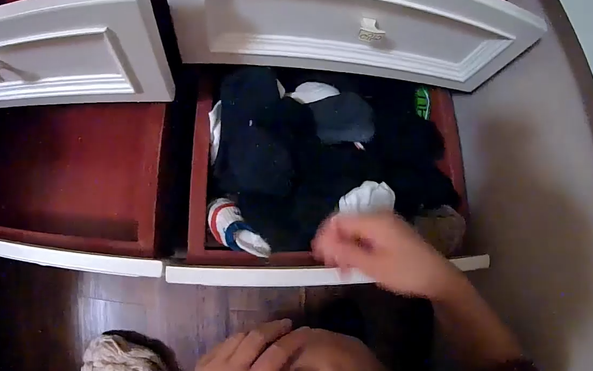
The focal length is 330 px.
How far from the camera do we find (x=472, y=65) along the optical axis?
40.6 cm

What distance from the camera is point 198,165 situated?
16.70 inches

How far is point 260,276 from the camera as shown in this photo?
1.209ft

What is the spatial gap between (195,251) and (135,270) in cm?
8.1

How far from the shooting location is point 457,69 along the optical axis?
1.382 ft

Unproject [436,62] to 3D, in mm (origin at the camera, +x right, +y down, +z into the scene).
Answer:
(200, -170, 416)

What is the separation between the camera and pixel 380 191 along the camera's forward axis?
430 millimetres

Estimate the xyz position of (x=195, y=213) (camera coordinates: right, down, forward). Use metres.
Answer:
(-0.129, 0.037, 0.412)

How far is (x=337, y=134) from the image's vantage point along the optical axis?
18.59 inches

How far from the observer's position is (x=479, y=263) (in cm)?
42.5

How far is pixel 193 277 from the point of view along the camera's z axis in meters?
0.360

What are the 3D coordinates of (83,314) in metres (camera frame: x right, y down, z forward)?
(-0.456, 0.288, 0.572)

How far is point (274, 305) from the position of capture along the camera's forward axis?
2.113 feet

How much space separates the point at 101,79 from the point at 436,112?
1.699 ft

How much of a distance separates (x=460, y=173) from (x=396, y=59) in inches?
8.56

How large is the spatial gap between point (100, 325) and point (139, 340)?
0.347 ft

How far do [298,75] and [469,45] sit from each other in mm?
260
